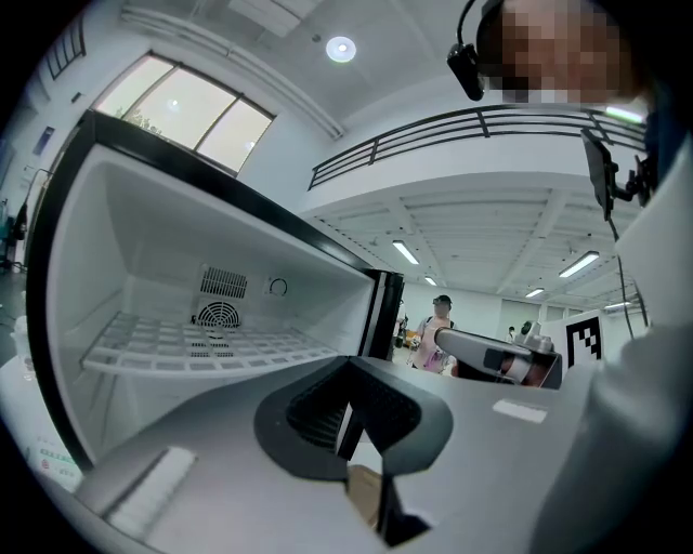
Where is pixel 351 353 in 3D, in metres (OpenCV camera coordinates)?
(0.010, 0.146, 0.289)

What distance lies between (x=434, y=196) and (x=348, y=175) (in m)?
1.246

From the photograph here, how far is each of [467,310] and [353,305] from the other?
225.93 inches

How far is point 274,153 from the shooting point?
2479 mm

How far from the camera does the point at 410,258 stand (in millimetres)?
3270

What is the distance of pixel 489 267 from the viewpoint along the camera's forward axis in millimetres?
2974

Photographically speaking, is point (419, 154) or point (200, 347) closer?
point (200, 347)

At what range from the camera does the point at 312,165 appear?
3.058 metres

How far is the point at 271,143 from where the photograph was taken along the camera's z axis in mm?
2395

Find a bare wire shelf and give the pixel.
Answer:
(195, 344)

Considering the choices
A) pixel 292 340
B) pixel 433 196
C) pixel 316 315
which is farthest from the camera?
pixel 433 196

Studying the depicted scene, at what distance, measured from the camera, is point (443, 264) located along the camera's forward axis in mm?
3710

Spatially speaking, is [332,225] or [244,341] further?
[332,225]

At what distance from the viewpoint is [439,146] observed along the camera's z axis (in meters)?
1.357

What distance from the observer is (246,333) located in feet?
0.886

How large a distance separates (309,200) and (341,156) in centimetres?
103.7

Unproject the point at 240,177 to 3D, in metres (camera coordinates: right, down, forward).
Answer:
(-1.736, -1.622, 2.180)

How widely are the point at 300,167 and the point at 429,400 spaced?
3744 millimetres
